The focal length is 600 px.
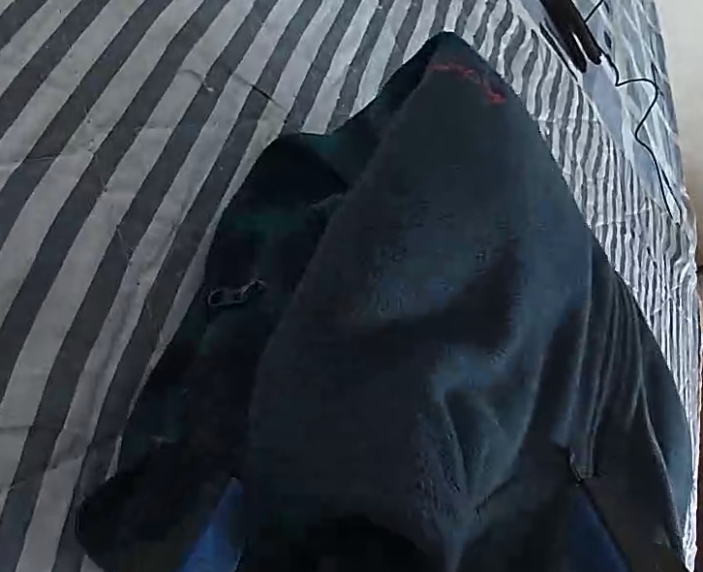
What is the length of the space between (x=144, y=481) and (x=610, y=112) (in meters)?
0.708

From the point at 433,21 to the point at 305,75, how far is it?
6.20 inches

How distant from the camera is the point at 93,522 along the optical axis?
17.6cm

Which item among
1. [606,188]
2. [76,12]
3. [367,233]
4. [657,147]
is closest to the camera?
[367,233]

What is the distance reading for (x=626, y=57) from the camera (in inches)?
32.84

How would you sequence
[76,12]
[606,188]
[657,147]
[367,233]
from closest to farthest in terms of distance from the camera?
[367,233] → [76,12] → [606,188] → [657,147]

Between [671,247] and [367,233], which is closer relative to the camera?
[367,233]

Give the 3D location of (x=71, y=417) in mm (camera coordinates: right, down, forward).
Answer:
(-98, 43, 186)

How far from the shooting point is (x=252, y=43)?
11.08 inches

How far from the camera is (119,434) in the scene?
0.643 ft

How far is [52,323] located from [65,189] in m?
0.051

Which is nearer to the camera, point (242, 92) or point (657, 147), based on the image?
point (242, 92)

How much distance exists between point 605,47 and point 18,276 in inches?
32.80

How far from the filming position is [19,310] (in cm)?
18.3

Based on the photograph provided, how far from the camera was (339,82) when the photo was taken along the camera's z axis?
32.0cm

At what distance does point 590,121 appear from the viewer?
57.8cm

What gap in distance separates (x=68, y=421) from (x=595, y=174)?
543mm

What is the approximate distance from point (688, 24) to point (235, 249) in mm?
1845

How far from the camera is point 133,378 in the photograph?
0.205 m

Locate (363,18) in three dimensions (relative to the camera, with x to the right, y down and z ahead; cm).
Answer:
(0.5, -16.9, 34.9)

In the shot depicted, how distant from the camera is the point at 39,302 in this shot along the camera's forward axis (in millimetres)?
188

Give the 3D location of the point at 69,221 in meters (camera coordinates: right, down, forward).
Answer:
(-0.105, -0.025, 0.201)

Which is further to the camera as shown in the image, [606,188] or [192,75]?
[606,188]
